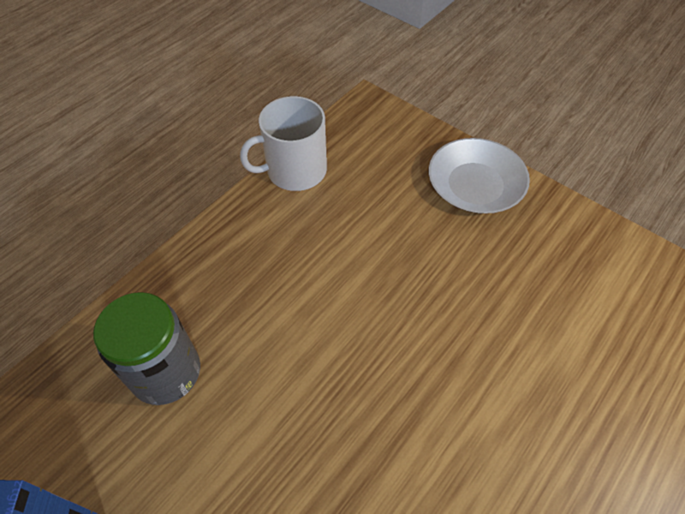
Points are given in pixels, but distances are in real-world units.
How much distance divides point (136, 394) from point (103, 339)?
3.91 inches

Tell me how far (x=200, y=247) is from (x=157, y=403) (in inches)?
8.91

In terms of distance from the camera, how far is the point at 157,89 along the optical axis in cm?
198.4

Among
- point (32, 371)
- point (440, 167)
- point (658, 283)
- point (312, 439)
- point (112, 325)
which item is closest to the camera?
point (112, 325)

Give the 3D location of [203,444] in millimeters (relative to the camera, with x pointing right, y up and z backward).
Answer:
(-156, -210, -623)

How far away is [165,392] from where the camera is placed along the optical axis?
0.618 metres

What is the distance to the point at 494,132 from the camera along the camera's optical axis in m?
1.860

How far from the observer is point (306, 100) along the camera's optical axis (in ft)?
2.592

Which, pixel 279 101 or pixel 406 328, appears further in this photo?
pixel 279 101

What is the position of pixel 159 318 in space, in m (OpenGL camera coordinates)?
(-0.187, -0.063, -0.568)

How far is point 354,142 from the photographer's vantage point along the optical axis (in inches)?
34.69

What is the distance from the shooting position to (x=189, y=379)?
638 millimetres

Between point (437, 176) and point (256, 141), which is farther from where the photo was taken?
point (437, 176)

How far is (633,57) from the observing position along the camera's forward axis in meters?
2.073

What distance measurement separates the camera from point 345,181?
0.837 m

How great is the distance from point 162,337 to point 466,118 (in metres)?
1.571

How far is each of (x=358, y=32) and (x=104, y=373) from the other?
183.6 cm
